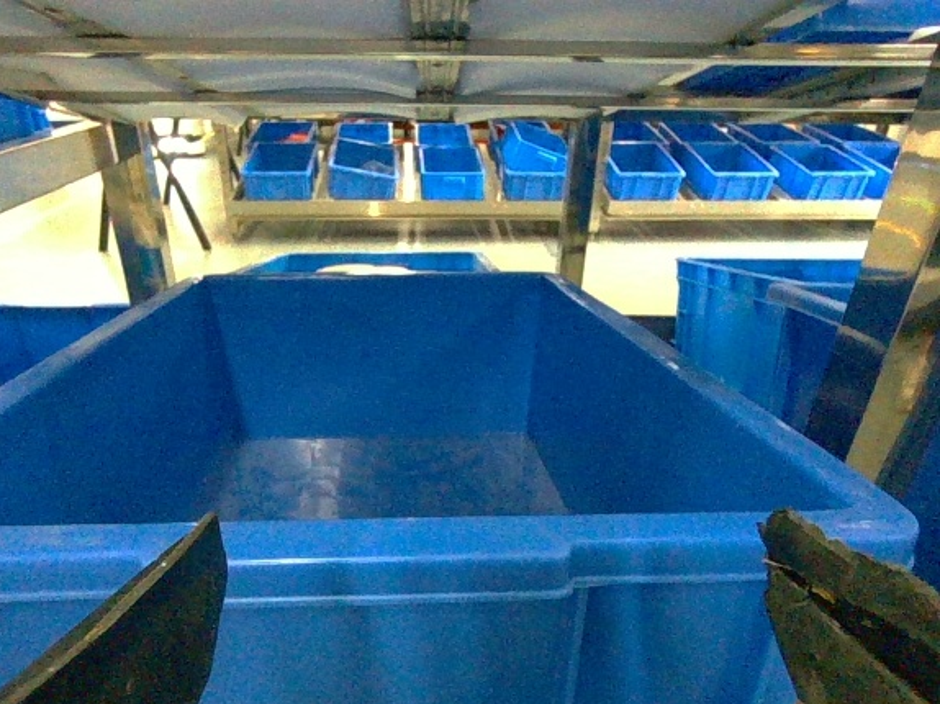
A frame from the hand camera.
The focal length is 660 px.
finger-to-steel shelf rails seen at column 433, row 49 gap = 17.4 inches
